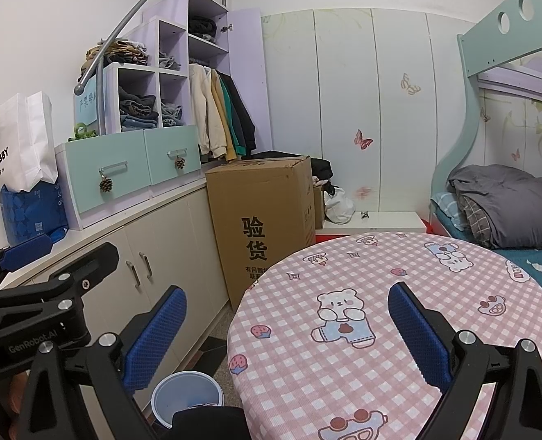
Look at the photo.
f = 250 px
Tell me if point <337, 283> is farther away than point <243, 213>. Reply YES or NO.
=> NO.
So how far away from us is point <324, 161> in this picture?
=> 154.9 centimetres.
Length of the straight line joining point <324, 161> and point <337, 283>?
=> 124.6 centimetres.
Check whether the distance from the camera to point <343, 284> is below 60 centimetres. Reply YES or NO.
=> YES.
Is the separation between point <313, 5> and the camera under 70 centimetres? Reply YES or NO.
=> NO.
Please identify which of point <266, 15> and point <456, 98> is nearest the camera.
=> Point <456, 98>.
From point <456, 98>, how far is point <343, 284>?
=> 161.4 centimetres.
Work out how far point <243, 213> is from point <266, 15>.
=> 145.6 centimetres.
